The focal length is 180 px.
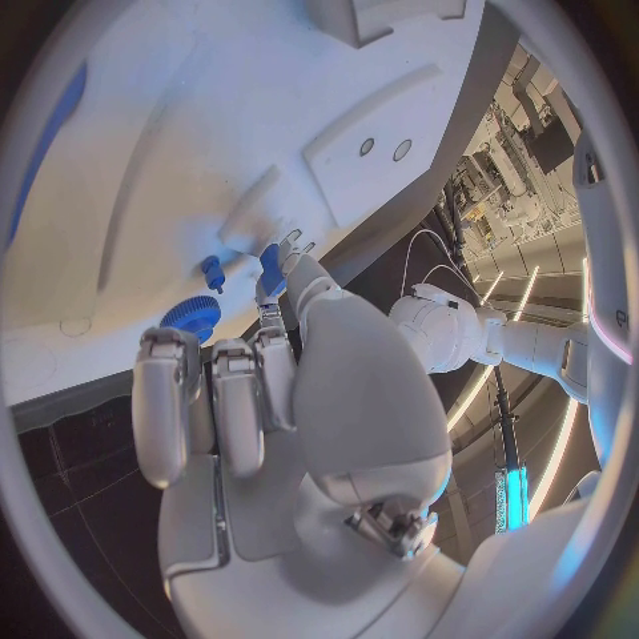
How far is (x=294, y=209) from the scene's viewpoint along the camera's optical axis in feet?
0.401

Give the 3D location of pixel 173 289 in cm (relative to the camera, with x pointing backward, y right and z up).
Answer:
(-10.9, -10.3, 1.7)

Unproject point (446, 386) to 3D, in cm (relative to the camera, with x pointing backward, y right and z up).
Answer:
(-109.5, 99.0, -40.7)

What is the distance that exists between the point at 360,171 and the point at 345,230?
10.3cm

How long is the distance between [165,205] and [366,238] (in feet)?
1.033

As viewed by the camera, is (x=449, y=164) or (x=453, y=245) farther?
(x=453, y=245)

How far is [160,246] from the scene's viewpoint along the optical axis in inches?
2.96

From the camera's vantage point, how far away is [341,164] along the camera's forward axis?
0.342 ft

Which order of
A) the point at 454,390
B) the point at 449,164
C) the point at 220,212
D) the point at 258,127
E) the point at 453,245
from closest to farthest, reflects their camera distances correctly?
the point at 258,127 < the point at 220,212 < the point at 449,164 < the point at 453,245 < the point at 454,390

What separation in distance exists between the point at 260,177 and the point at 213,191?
1.04 inches

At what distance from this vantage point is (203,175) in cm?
6.3

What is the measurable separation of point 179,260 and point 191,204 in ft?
0.120

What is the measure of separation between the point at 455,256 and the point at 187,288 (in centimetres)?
78.0

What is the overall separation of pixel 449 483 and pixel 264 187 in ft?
9.726

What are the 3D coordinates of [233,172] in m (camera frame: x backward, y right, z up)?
(-0.074, -0.040, 0.059)

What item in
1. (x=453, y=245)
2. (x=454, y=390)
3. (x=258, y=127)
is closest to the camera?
(x=258, y=127)

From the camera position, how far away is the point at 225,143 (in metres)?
0.058

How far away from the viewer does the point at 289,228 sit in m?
0.135

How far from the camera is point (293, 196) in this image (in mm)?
111

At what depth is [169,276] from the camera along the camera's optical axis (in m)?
0.097

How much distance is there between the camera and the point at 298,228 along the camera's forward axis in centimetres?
14.4

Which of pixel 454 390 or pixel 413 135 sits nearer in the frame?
pixel 413 135
